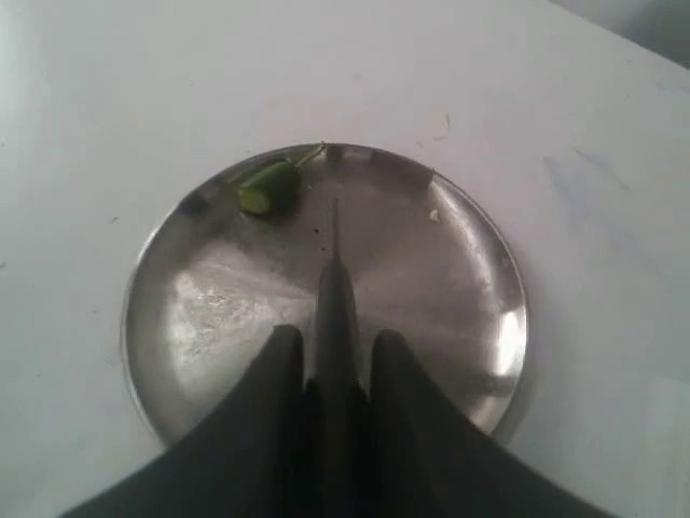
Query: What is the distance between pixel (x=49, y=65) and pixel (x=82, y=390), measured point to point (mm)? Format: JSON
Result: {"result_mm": 366}
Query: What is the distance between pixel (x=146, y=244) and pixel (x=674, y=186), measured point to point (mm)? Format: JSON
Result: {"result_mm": 418}
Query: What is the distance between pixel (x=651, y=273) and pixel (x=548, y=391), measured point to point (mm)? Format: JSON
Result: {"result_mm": 125}
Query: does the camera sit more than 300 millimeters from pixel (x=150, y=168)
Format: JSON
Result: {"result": true}
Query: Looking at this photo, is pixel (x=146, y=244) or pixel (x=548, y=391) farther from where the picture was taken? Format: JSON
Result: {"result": "pixel (x=146, y=244)"}
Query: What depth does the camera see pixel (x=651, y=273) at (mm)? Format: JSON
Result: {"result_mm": 386}
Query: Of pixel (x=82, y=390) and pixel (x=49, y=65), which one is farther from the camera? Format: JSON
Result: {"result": "pixel (x=49, y=65)"}
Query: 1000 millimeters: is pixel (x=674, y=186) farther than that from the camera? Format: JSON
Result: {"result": false}
